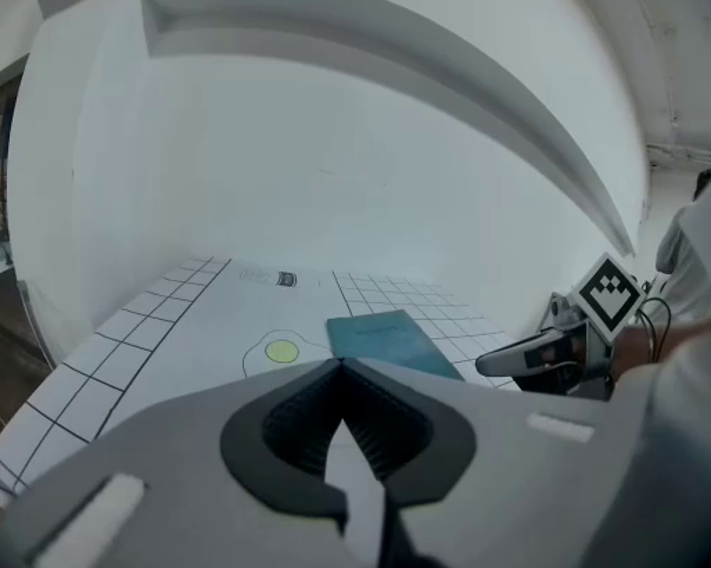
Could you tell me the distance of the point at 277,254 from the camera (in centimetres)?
55.6

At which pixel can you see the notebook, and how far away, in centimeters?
(383, 338), 33.7 centimeters

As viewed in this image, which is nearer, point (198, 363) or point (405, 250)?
point (198, 363)

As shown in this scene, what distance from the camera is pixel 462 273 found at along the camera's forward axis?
2.522 ft

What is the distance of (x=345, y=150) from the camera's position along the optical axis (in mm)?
482

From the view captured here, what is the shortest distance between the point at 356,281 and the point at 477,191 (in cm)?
53.1

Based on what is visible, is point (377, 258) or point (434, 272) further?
point (434, 272)

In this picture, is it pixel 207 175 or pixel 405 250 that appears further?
pixel 405 250

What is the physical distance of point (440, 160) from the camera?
556mm

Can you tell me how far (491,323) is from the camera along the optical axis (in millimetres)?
503

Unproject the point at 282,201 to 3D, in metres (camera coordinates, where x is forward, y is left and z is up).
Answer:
(0.498, 0.192, 0.214)

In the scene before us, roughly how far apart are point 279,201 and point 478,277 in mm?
800

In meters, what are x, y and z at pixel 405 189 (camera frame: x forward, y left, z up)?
(0.570, -0.150, 0.277)

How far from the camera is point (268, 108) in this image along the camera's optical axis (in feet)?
1.265

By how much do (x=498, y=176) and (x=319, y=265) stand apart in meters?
0.721

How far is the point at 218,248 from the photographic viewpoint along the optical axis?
0.503 metres

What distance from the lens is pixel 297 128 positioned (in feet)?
1.400

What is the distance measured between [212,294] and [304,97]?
0.513 metres
